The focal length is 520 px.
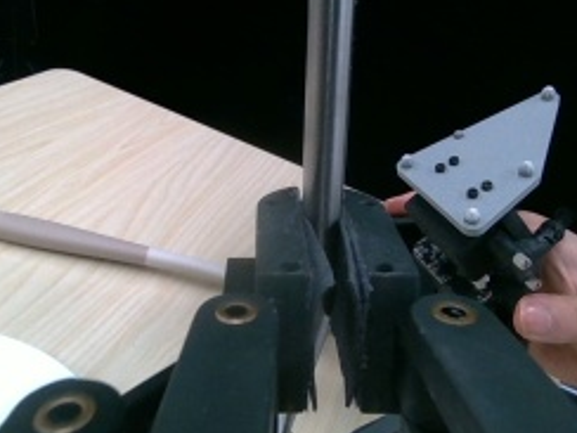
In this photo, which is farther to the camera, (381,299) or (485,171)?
(485,171)

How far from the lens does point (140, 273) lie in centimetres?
37.5

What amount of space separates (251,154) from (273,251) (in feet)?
1.57

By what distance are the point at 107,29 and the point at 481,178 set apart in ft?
4.45

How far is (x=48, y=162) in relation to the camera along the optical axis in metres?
0.45

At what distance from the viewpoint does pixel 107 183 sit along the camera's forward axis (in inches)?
17.71

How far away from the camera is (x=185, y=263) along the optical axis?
373 mm

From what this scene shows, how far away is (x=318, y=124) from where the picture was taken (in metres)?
0.09

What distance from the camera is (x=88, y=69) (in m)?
1.43

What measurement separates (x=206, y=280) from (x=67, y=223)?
4.74 inches

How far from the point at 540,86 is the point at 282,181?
2.560ft

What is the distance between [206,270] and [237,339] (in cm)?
31.4

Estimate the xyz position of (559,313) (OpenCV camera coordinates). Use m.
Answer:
(0.113, 0.040, 0.220)

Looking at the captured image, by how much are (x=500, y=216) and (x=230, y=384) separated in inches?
7.35

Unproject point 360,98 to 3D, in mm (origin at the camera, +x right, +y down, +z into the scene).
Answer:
(167, -277, 1199)

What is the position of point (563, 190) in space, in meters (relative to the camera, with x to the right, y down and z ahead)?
(0.603, -0.058, 1.144)

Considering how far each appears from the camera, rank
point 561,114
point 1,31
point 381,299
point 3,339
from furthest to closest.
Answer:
point 1,31 > point 561,114 > point 3,339 > point 381,299

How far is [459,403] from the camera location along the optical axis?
0.191ft

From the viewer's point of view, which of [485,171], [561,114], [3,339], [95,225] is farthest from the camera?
[561,114]

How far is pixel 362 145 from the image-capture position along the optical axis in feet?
4.12

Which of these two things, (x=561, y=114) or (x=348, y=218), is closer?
(x=348, y=218)

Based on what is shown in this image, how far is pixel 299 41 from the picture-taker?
118.4 centimetres

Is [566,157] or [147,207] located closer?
[147,207]
